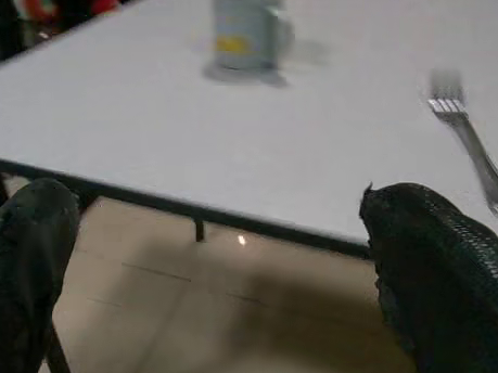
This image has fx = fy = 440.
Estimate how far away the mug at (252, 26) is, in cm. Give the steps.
Real size ≈ 7.4 cm
Endpoints: (215, 26), (291, 26)
Size in the image = 291 - 215 = 76 px
Depth = focal length × real size / size in the image = 440 × 7.4 / 76 = 42.8 cm
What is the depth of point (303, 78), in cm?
42.4
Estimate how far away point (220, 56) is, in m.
0.451
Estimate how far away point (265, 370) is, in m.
0.831
